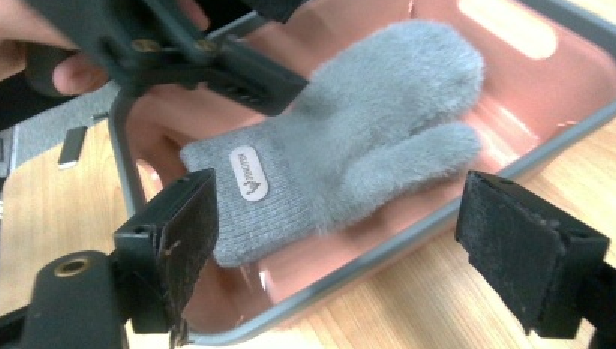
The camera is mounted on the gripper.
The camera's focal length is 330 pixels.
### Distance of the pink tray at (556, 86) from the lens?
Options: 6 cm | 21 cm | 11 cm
21 cm

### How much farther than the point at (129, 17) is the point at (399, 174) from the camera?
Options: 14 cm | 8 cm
8 cm

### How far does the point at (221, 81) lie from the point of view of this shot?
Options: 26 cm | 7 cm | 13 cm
13 cm

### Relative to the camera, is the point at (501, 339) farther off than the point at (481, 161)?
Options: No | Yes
No

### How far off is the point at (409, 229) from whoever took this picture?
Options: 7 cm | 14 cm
14 cm

